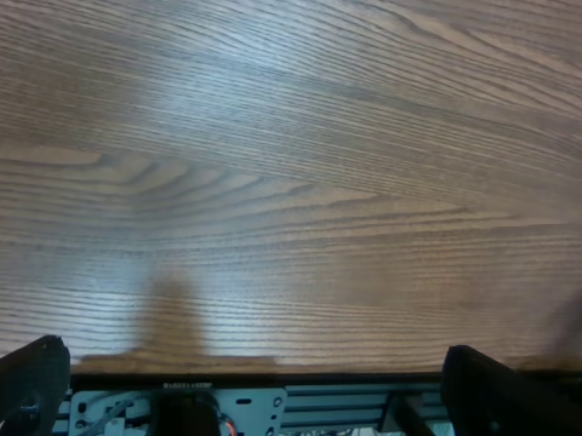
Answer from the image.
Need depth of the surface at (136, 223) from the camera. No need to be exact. It's 0.33 meters away.
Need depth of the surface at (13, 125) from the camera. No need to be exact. It's 0.27 meters away.
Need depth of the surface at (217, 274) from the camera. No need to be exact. It's 0.36 meters away.
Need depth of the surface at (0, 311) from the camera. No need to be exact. It's 0.31 meters away.
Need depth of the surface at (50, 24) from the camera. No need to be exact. It's 0.27 meters away.
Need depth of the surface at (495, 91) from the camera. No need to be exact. It's 0.40 meters away.
